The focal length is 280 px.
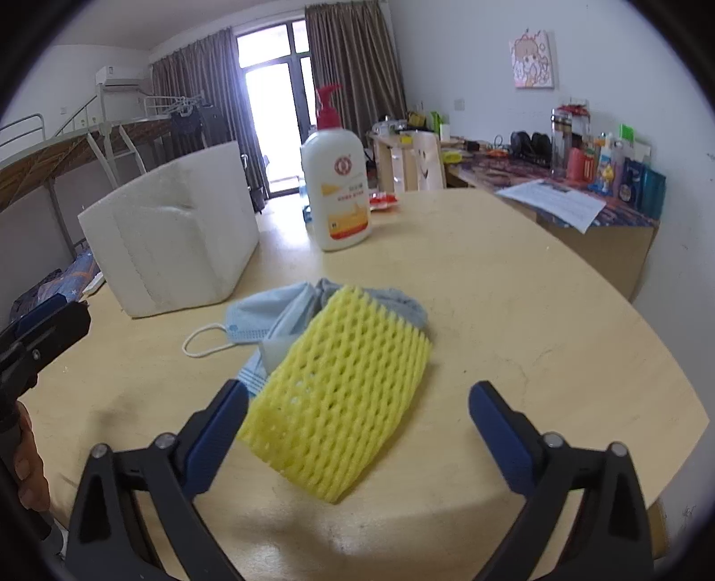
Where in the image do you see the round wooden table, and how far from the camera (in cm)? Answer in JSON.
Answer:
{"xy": [514, 309], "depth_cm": 21.6}

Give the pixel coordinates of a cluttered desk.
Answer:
[581, 188]

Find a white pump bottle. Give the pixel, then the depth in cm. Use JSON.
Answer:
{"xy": [335, 197], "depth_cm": 29.3}

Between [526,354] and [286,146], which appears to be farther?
[286,146]

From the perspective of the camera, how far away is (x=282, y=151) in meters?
3.23

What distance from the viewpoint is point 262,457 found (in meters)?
0.11

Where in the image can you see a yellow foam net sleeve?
(340, 389)

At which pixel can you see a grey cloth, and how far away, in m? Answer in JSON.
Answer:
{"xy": [402, 304], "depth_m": 0.200}

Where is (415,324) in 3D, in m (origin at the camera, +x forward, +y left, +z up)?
(0.185, -0.039, -0.014)

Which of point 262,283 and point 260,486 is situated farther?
point 262,283

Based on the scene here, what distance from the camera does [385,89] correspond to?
264.3cm

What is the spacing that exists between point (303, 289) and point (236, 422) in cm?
11.9

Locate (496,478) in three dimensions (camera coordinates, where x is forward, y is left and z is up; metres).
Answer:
(0.113, -0.075, -0.095)

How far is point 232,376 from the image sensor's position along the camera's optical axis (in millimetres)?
194

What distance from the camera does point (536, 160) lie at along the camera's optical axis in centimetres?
76.8

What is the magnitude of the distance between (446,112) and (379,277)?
228.9 cm

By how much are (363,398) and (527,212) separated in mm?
480

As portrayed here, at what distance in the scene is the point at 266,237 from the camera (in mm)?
412

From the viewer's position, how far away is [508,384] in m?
0.16

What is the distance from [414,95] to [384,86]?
573 mm

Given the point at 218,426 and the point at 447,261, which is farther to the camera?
the point at 447,261

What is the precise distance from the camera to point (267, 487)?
0.12 m

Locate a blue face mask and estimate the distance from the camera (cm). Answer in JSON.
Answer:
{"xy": [259, 322], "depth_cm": 21.6}
